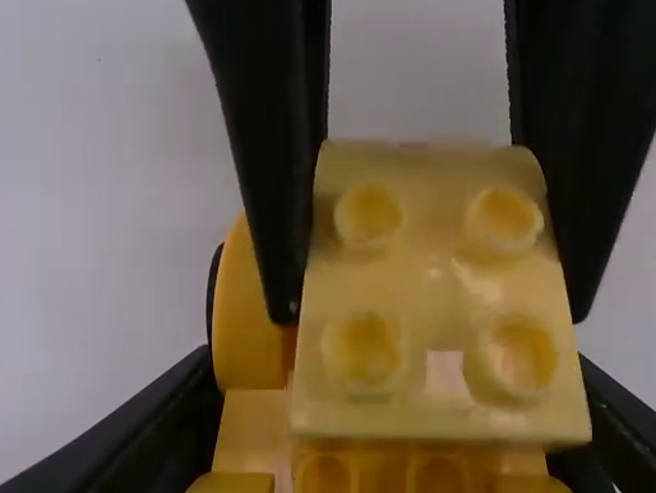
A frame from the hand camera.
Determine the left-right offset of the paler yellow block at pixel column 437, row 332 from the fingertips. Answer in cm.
0.7 to the right
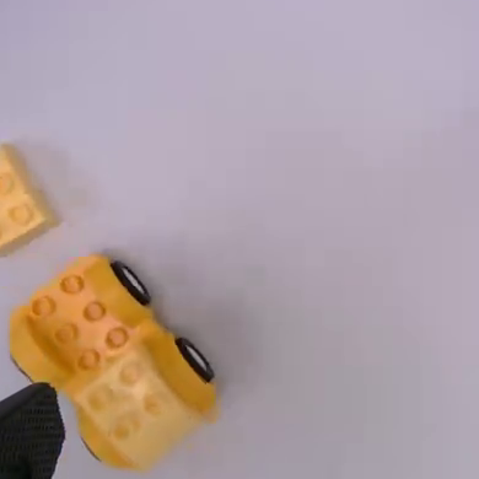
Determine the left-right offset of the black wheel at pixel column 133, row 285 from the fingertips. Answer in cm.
7.2 to the left
